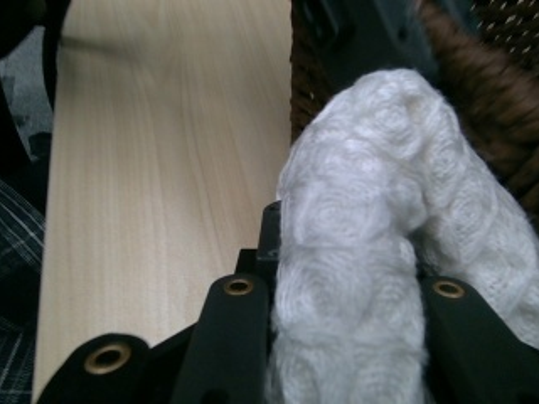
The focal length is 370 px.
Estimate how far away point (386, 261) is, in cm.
6.5
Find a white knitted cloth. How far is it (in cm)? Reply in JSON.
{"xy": [391, 192], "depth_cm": 7.1}
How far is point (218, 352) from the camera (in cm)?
5.7
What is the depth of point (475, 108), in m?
0.084
